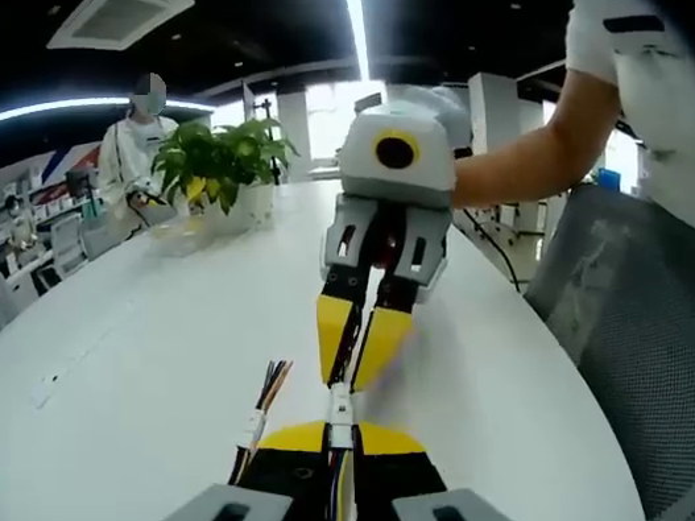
- camera-to-spot at (x=429, y=437) distance: 15 cm
- front-most of the spot at (x=499, y=439), the spot at (x=189, y=342): the spot at (x=499, y=439)
- the spot at (x=434, y=296) farther than the spot at (x=384, y=119) by: 17 cm
- farther target (the spot at (x=524, y=238), the spot at (x=147, y=296)): the spot at (x=524, y=238)
- Distance (the spot at (x=434, y=296), the spot at (x=384, y=119)): 23 cm
- real distance the spot at (x=147, y=296) to the spot at (x=429, y=437): 47 cm
